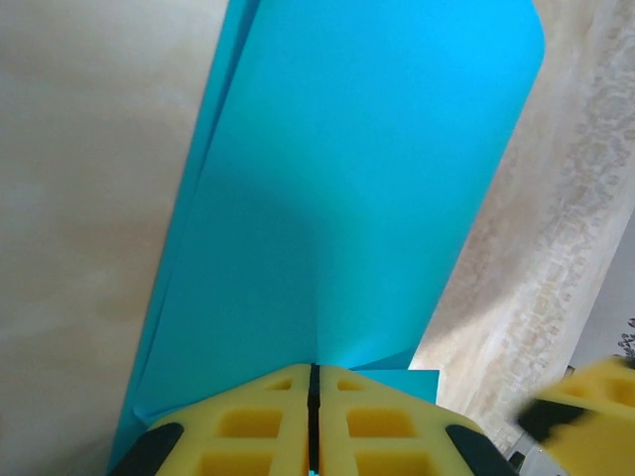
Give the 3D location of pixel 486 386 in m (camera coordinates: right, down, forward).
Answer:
(0.104, 0.086, 0.230)

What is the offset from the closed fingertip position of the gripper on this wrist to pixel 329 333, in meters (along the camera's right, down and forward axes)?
(0.004, -0.012, 0.002)

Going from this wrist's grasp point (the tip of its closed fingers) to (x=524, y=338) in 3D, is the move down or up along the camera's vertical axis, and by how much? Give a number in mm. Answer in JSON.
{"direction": "down", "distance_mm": 31}

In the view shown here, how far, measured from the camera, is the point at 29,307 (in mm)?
48

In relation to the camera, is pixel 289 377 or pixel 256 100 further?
pixel 289 377

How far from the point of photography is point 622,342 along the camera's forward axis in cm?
53.2

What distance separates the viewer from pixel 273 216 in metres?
0.070

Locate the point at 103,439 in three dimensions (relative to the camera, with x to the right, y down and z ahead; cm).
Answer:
(-3.3, 3.1, 6.1)

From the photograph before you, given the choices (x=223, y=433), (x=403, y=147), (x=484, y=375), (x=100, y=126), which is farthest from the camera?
(x=484, y=375)

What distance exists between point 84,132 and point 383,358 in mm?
102

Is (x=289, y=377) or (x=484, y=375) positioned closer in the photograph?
(x=289, y=377)

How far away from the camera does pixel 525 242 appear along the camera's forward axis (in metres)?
0.184

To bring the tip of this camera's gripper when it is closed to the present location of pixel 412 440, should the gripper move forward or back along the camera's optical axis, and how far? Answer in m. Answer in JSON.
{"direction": "back", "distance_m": 0.035}

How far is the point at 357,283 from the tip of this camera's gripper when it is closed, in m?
0.026

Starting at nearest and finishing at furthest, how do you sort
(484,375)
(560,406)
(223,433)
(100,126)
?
(100,126), (223,433), (560,406), (484,375)

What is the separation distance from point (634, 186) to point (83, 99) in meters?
0.482

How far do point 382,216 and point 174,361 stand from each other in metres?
0.056

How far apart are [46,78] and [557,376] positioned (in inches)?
22.36

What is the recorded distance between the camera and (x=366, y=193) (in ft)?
0.285

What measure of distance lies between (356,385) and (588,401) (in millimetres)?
83

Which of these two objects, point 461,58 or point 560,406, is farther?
point 560,406

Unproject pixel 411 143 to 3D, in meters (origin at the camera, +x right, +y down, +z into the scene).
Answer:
(0.024, -0.023, 0.092)

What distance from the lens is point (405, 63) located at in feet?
0.266

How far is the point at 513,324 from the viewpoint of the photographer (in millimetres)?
224

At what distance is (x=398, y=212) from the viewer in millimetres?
98

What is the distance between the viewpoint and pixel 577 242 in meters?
0.275
